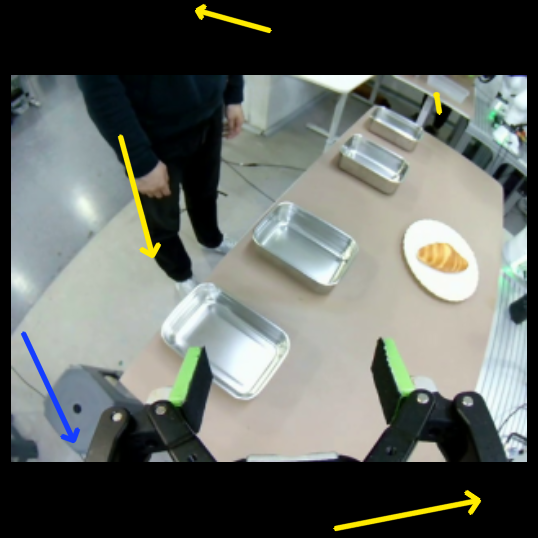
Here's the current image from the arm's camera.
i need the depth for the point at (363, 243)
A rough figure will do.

The point at (363, 243) appears at a camera distance of 62 cm.

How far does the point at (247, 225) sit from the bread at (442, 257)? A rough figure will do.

Between the bread at (442, 257) and the point at (247, 225), the distance is 128 cm.

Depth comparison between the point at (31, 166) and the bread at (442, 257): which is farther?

Between the point at (31, 166) and the bread at (442, 257), the one lying at greater depth is the point at (31, 166).

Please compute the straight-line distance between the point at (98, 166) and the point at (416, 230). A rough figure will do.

distance from the point at (98, 166) to the point at (416, 230) is roughly 221 cm

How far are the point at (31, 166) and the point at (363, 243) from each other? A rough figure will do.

The distance separating the point at (31, 166) and the point at (363, 243) is roughly 282 cm.

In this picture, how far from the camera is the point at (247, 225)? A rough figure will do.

Measured from the camera, the point at (247, 225) is 172 cm away.

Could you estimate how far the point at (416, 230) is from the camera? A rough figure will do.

In this image, the depth of the point at (416, 230) is roughly 64 cm.

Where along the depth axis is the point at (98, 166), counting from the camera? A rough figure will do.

In camera coordinates, the point at (98, 166) has a depth of 190 cm.

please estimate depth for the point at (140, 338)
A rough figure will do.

Looking through the camera, the point at (140, 338) is about 136 cm away.

